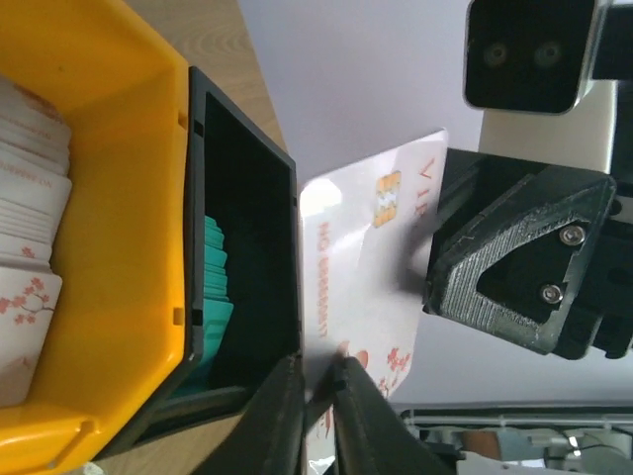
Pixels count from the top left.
closer to camera: the surface at (619,377) or the surface at (233,42)?
A: the surface at (619,377)
B: the surface at (233,42)
B: the surface at (233,42)
Let me check the distance from the surface at (60,189) to the surface at (233,42).
A: 55.4 cm
B: 15.4 cm
C: 29.2 cm
C: 29.2 cm
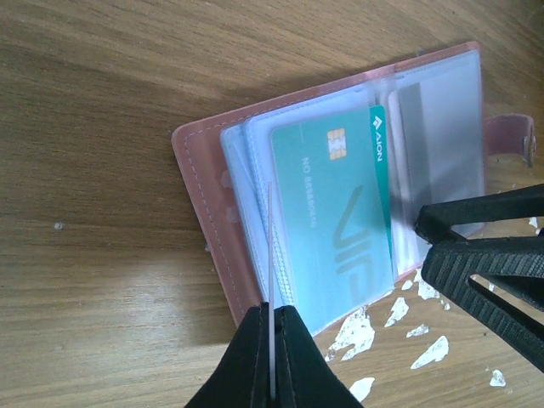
closer to camera: the surface at (37,48) or the surface at (255,74)?
A: the surface at (255,74)
B: the surface at (37,48)
B: the surface at (37,48)
Let me check the distance from the surface at (255,74) to the surface at (290,65).
1.5 cm.
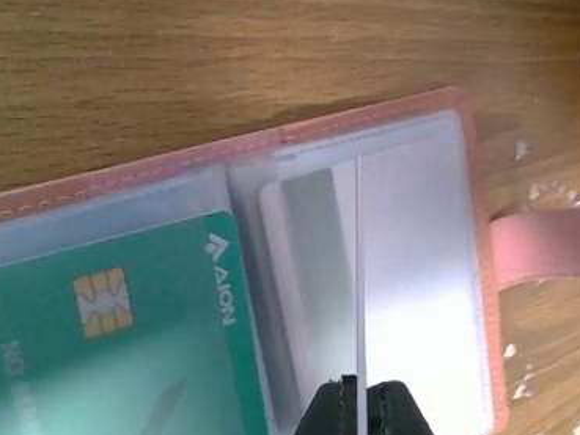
closer to camera: the surface at (346,140) or the surface at (560,138)?
A: the surface at (346,140)
B: the surface at (560,138)
A: the surface at (346,140)
Let me check the distance from the surface at (324,51) to the surface at (560,138).
A: 4.5 cm
B: 9.3 cm
B: 9.3 cm
